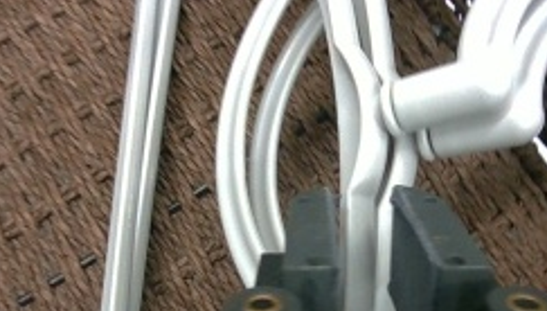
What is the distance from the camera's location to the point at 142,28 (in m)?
0.21

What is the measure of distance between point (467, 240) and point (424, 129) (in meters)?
0.03

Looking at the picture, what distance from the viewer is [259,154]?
17.1 cm

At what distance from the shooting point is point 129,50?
211 millimetres

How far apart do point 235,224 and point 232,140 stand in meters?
0.03

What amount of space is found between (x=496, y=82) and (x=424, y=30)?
0.14 meters

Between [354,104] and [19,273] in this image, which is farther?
[19,273]

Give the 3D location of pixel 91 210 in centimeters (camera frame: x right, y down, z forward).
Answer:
(-6.8, 2.1, 19.0)

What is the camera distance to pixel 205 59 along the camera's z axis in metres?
0.21

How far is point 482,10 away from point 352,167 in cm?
4.0

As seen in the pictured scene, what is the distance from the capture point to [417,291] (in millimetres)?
79

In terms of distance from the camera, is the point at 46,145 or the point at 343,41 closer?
the point at 343,41

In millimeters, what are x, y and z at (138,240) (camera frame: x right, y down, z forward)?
(-48, 31, 180)

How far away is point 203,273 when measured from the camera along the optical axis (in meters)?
0.18

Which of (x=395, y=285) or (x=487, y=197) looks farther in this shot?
(x=487, y=197)

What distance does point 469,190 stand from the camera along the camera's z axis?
18.6 centimetres

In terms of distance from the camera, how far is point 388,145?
101mm
